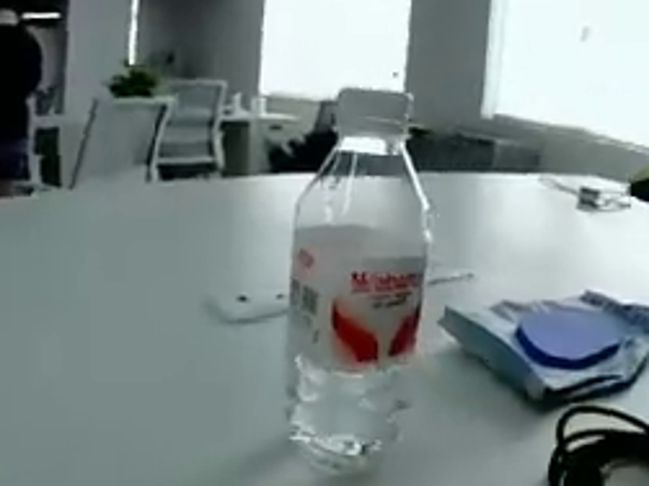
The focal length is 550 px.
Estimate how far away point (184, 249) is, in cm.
59.3
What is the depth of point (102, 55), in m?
5.13
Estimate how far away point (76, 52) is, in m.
4.96
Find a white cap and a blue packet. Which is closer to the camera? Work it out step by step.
White cap: at (360, 109), depth ≈ 20.8 cm
Blue packet: at (585, 345), depth ≈ 38.3 cm
Comparison: 20.8 < 38.3
Closer: white cap
